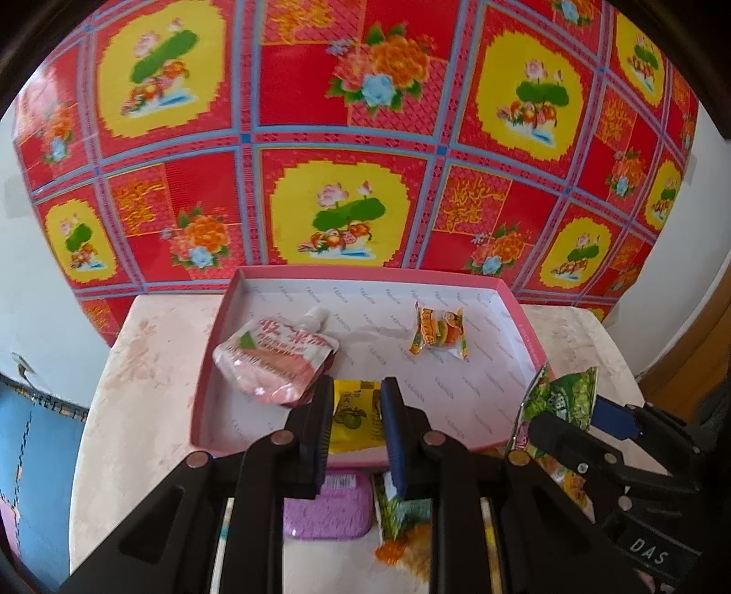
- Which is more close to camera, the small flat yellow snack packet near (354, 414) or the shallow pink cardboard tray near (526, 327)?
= small flat yellow snack packet
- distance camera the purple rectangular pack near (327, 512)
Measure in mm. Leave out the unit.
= 134
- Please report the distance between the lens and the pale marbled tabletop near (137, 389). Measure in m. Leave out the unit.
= 0.179
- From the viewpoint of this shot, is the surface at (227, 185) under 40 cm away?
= Yep.
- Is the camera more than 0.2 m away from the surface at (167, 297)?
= Yep.
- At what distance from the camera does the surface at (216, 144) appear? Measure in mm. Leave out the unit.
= 163
